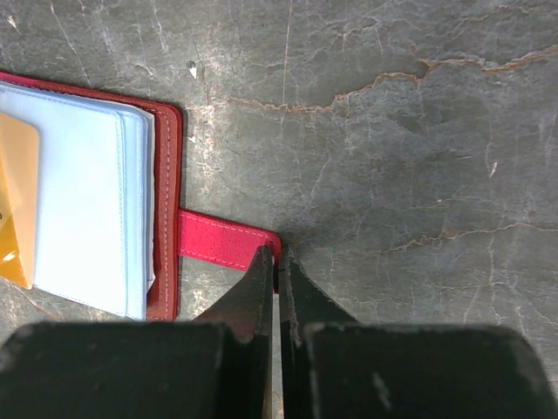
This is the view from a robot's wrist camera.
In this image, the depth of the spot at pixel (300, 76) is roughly 4.9 inches.
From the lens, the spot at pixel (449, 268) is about 5.5 inches away.
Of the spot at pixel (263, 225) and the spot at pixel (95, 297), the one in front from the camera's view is the spot at pixel (263, 225).
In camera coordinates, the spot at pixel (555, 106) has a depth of 4.4 inches.
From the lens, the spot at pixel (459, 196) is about 5.0 inches away.
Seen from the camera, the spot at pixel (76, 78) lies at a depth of 5.6 inches.
